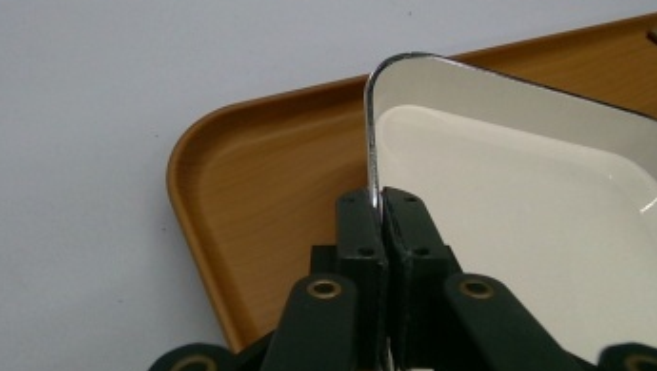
25 cm: is the brown tray seen at [254, 208] farther than that from the camera? Return a boolean. -> false
Guess how far point [336, 153] is from the lens. (in centimetres) Use a full sentence. -> Seen from the camera, point [336, 153] lies at a depth of 16.6 cm.
How far is point [530, 77] beyond point [94, 250] as seen from the camera? (in centimetres) Use a full sentence. -> The difference in camera distance, point [530, 77] minus point [94, 250], is 9.2 cm.
distance from camera to point [122, 366]? (in centimetres) Use a full sentence. -> Relative to the camera, point [122, 366] sits at a depth of 11.0 cm.
What's the distance to point [195, 75] from the camera position? (in centimetres) Use a full sentence. -> The range from the camera to point [195, 75] is 18.4 cm.
